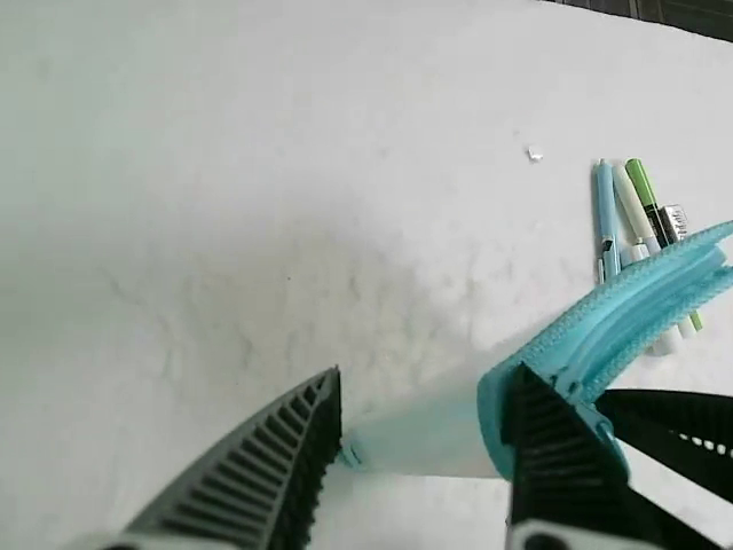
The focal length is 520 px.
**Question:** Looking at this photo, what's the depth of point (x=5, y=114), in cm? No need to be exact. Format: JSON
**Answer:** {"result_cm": 34}

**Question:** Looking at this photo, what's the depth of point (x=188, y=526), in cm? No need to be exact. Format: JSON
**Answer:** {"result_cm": 8}

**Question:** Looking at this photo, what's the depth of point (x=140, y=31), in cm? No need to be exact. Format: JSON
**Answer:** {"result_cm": 38}

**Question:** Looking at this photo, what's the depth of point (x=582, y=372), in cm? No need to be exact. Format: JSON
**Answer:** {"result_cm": 13}

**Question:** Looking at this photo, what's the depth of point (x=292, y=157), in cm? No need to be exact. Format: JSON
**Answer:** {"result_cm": 37}

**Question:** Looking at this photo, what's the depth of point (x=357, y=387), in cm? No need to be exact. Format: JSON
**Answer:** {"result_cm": 32}

